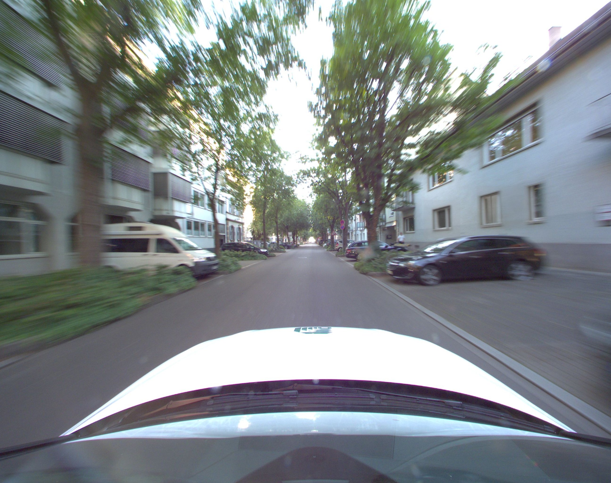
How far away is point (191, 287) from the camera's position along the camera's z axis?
794cm

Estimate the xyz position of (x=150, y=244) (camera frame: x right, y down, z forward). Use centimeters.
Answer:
(-644, 18, 925)

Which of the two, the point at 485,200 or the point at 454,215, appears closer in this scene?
the point at 485,200

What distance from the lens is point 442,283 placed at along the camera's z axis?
734 cm

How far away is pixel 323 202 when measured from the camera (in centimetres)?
2860

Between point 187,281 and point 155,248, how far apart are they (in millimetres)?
2885

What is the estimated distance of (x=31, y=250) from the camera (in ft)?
29.9

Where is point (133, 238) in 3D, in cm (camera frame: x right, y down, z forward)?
(-725, -7, 940)

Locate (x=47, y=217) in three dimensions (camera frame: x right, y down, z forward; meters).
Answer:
(-11.07, -0.95, 9.66)

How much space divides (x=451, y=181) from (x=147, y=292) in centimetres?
1670

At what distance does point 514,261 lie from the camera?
7.11 m

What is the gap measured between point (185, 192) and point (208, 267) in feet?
35.8

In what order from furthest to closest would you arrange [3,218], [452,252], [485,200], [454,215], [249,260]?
[249,260] > [454,215] > [485,200] > [3,218] > [452,252]

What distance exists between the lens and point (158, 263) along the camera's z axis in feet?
30.2

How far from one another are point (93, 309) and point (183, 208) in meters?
14.6

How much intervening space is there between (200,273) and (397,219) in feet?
66.7

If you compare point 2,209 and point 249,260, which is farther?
point 249,260

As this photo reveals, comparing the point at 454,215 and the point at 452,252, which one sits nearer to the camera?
the point at 452,252

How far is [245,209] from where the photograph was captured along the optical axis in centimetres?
2078

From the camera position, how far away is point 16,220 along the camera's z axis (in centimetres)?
867

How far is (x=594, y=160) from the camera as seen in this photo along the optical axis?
7.25 m

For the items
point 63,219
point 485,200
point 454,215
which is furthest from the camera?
point 454,215

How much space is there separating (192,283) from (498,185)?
47.2 ft
